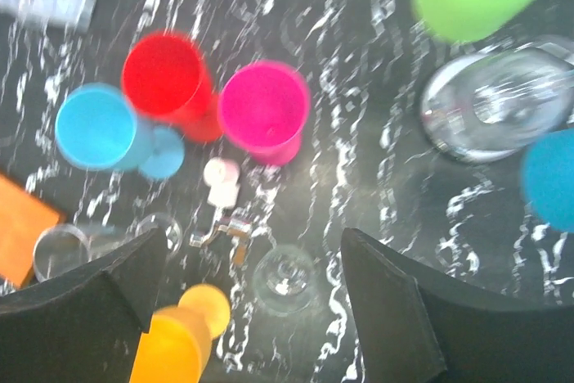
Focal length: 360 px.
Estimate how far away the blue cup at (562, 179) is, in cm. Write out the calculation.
Physical size ≈ 7.8 cm
Edge pixels: (562, 130), (562, 230)
Apparent size = 230 − 130 = 100 px
Distance from the camera = focal length × physical size ÷ apparent size = 360 × 7.8 ÷ 100 = 28.1 cm
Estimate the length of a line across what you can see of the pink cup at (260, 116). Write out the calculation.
Physical size ≈ 9.0 cm
Edge pixels: (251, 155), (275, 61)
Apparent size = √((275 − 251)² + (155 − 61)²) = 97 px
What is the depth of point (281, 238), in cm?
48.5
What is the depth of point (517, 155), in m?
0.457
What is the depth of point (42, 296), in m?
0.077
